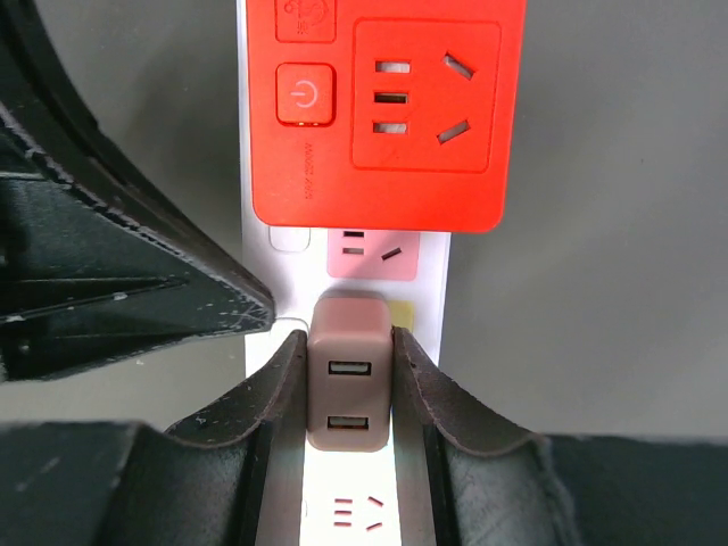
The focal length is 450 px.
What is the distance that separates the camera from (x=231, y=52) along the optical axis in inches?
6.97

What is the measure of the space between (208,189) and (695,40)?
204 millimetres

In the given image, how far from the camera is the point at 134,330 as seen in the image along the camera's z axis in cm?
14.1

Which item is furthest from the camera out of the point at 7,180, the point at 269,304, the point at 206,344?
the point at 206,344

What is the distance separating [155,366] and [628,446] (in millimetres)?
220

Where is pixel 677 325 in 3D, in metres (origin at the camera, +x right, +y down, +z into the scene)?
(0.144, 0.023, 0.203)

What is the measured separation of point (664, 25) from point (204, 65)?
0.595ft

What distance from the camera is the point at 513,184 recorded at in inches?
7.39

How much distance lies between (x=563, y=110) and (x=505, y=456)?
0.182 meters

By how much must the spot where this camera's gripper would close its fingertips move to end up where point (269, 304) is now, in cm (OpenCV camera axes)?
(-3.0, -1.0, 0.9)

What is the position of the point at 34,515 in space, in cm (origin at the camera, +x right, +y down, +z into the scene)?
(-2.3, 1.7, 3.1)

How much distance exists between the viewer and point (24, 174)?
0.103 m

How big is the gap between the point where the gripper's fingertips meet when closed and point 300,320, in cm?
3.4

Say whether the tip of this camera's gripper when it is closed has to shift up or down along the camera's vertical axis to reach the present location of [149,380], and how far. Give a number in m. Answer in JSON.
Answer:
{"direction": "down", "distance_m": 0.031}

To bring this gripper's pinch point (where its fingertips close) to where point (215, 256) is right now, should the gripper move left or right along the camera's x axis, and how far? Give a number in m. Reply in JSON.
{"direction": "left", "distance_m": 0.044}

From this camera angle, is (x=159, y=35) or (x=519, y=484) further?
(x=159, y=35)

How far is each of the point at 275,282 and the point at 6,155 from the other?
9.2cm

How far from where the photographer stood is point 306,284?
6.76 inches

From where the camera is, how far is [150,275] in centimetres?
13.3

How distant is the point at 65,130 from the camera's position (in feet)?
0.365

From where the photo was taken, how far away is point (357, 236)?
0.166m

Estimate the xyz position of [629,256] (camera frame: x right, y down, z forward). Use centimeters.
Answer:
(11.7, -0.9, 19.5)

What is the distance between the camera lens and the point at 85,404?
0.222 metres

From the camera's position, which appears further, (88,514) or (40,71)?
(40,71)

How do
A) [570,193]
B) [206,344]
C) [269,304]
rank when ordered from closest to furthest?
1. [269,304]
2. [570,193]
3. [206,344]

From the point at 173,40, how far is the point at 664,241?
0.731 ft

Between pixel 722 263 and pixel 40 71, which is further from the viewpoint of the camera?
pixel 722 263
